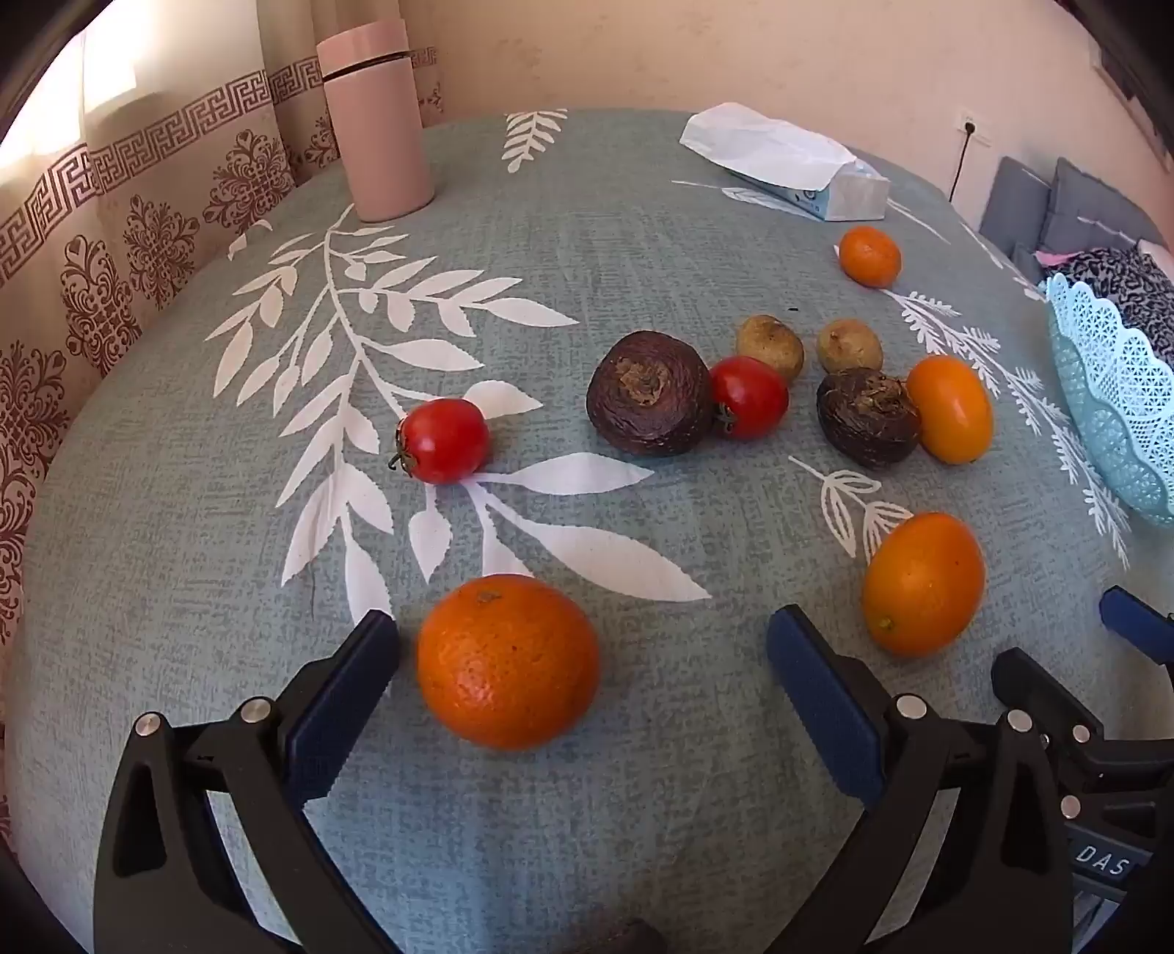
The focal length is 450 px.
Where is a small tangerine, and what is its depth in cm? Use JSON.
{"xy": [870, 255], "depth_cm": 19.2}
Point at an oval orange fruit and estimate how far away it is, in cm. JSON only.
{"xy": [951, 409], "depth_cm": 12.2}
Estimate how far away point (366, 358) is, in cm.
17.2
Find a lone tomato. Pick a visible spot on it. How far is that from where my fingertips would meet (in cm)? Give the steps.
Where the fingertips would meet: at (581, 602), depth ≈ 13.1 cm
Lone tomato: at (442, 441), depth ≈ 12.4 cm
Forward = object depth − fingertip depth = 12.4 − 13.1 = -0.7 cm
Right of the fingertips ≈ -3.9 cm
Down from the fingertips ≈ -4.7 cm
Total distance = √(forward² + right² + down²) = √((-0.7)² + (-3.9)² + (-4.7)²) = 6.1 cm
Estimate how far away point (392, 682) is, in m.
0.101
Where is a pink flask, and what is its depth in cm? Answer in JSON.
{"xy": [376, 122], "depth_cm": 21.0}
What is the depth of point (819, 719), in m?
0.075
